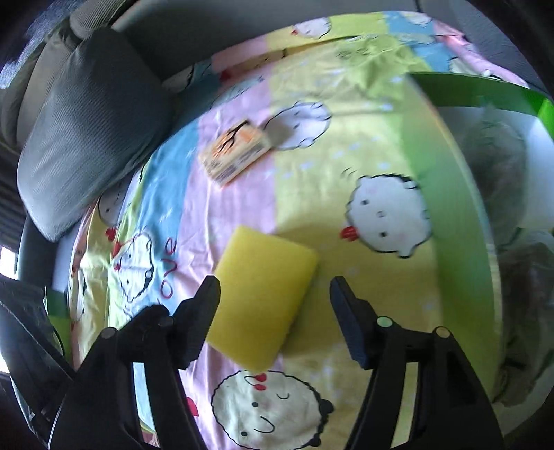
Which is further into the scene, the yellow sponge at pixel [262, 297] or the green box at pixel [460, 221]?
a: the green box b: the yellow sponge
b
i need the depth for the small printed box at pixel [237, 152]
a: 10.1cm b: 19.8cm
b
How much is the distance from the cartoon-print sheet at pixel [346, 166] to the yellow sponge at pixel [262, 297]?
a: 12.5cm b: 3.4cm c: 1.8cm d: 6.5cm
a
